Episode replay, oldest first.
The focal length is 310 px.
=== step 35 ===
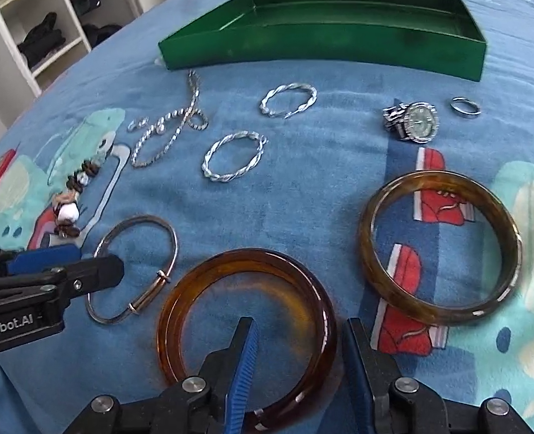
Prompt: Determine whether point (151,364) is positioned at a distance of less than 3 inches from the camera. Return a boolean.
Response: false

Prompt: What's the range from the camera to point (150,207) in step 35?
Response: around 7.1 inches

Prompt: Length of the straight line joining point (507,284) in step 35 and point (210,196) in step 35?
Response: around 6.0 inches

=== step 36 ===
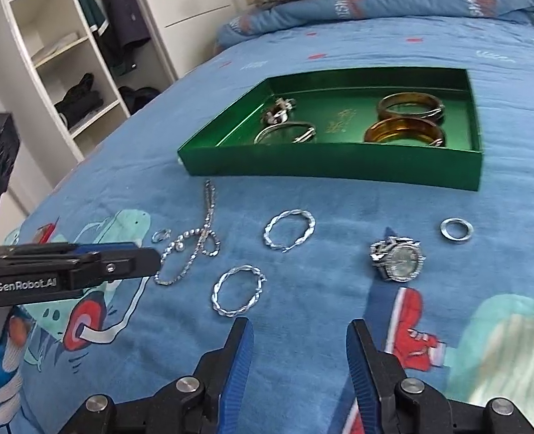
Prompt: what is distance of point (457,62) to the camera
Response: around 17.0 inches

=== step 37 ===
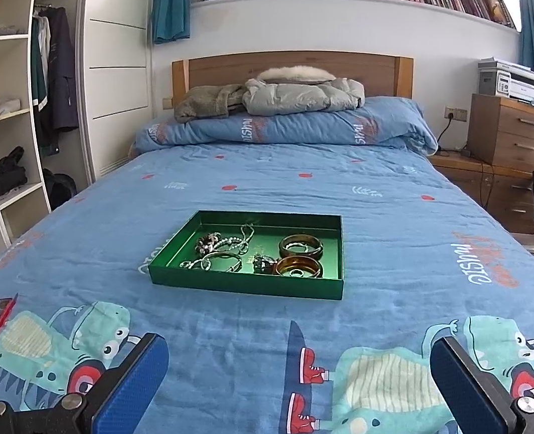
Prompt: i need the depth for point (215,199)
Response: around 31.3 inches

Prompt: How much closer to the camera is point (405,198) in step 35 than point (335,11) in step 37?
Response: 58.8 inches

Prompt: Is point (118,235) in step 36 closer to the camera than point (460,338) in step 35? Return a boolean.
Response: false

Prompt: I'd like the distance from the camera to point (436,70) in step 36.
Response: around 12.7 inches

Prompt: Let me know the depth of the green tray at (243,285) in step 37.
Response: around 17.1 inches

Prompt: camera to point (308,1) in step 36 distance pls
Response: around 43.6 inches

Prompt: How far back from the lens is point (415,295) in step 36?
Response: around 6.1 inches

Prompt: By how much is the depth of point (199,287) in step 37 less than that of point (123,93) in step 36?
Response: 37.8 inches

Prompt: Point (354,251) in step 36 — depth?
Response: around 7.6 inches

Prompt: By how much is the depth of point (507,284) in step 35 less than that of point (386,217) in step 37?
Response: 22.6 inches

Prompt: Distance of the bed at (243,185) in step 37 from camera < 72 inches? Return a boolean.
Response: true

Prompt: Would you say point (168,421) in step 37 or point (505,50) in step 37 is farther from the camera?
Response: point (505,50) in step 37

